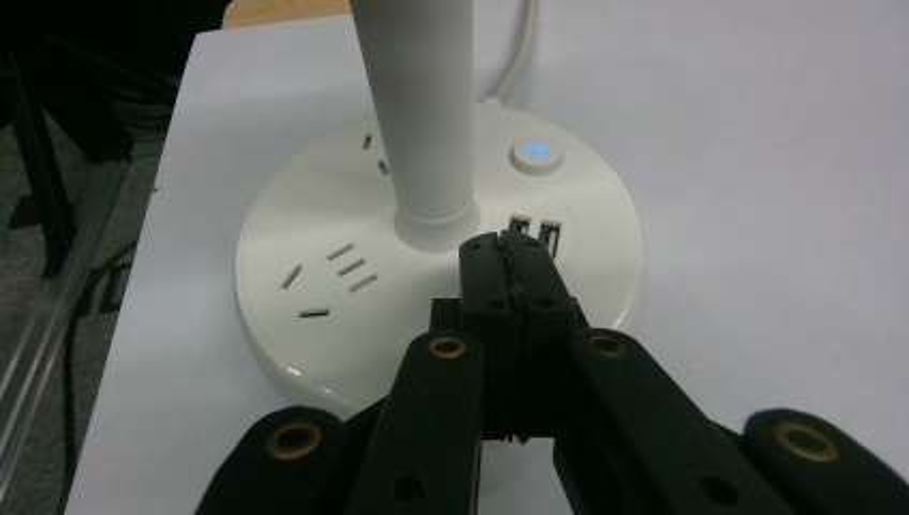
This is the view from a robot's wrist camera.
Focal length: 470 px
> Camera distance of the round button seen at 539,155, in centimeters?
14.5
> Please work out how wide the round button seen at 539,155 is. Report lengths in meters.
0.016
